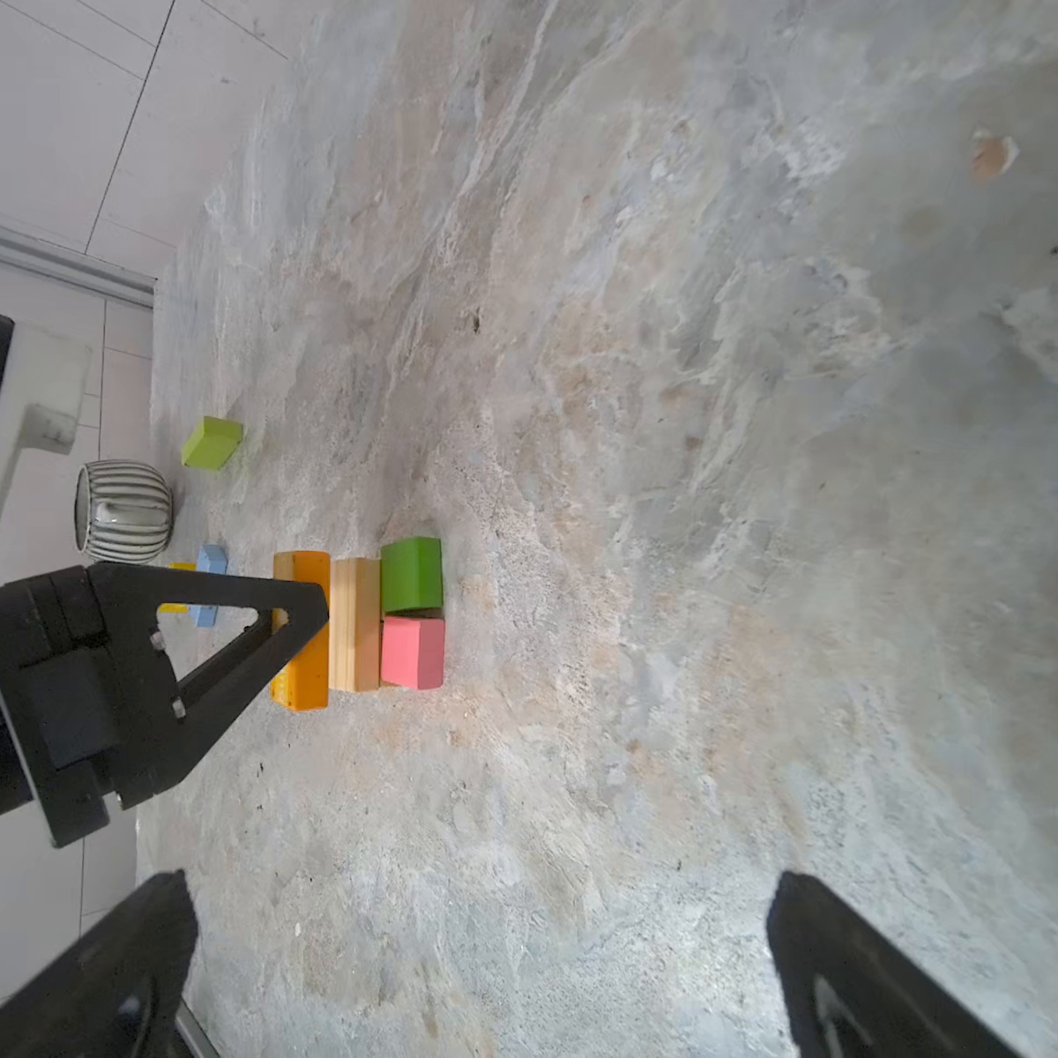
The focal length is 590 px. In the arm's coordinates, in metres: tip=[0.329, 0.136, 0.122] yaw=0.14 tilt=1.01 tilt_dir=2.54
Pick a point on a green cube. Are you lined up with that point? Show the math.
Green cube: at (411, 574)
Spot straight below the gripper: (766, 800)
Offset right in the picture ≈ -0.146 m
Offset up in the picture ≈ 0.072 m
Picture right, in the arm's axes = (cos(yaw), sin(yaw)) = (cos(0.14), sin(0.14)) = (0.990, 0.140)
Picture up, in the arm's axes = (-sin(yaw), cos(yaw)) = (-0.140, 0.990)
Move = offset right · picture right + offset up · picture up = -0.146 · (0.990, 0.140) + 0.072 · (-0.140, 0.990) = (-0.155, 0.051) m
Goal = tip + move = (0.329, 0.136) + (-0.155, 0.051) = (0.174, 0.187) m
Length of the move = √((-0.155)² + 0.051²) = 0.163 m
Lined up (within 0.02 m)? 0.163 ≥ 0.02, so no
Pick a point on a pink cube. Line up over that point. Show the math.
Pink cube: at (413, 653)
Spot straight below the gripper: (766, 800)
Offset right in the picture ≈ -0.146 m
Offset up in the picture ≈ 0.039 m
Picture right, in the arm's axes = (cos(yaw), sin(yaw)) = (cos(0.14), sin(0.14)) = (0.990, 0.140)
Picture up, in the arm's axes = (-sin(yaw), cos(yaw)) = (-0.140, 0.990)
Move = offset right · picture right + offset up · picture up = -0.146 · (0.990, 0.140) + 0.039 · (-0.140, 0.990) = (-0.150, 0.018) m
Goal = tip + move = (0.329, 0.136) + (-0.150, 0.018) = (0.179, 0.154) m
Length of the move = √((-0.150)² + 0.018²) = 0.151 m
Lined up to begin with (within 0.02 m)? 0.151 ≥ 0.02, so no
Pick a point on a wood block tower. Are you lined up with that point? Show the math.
Wood block tower: at (358, 622)
Spot straight below the gripper: (766, 800)
Offset right in the picture ≈ -0.173 m
Offset up in the picture ≈ 0.053 m
Picture right, in the arm's axes = (cos(yaw), sin(yaw)) = (cos(0.14), sin(0.14)) = (0.990, 0.140)
Picture up, in the arm's axes = (-sin(yaw), cos(yaw)) = (-0.140, 0.990)
Move = offset right · picture right + offset up · picture up = -0.173 · (0.990, 0.140) + 0.053 · (-0.140, 0.990) = (-0.179, 0.028) m
Goal = tip + move = (0.329, 0.136) + (-0.179, 0.028) = (0.150, 0.164) m
Length of the move = √((-0.179)² + 0.028²) = 0.181 m
Lined up (within 0.02 m)? 0.181 ≥ 0.02, so no
